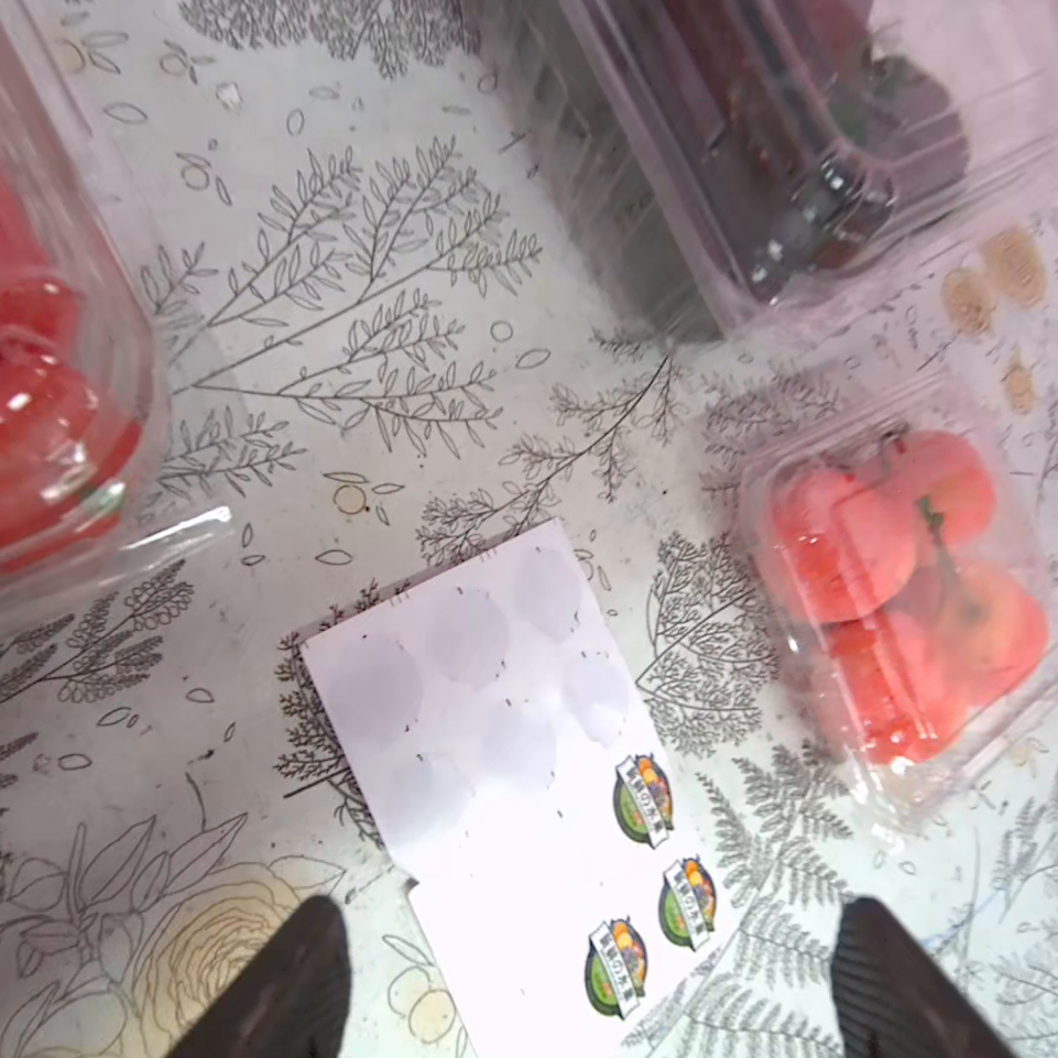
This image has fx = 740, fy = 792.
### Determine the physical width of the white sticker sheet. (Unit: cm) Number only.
7.3

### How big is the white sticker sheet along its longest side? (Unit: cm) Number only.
11.6

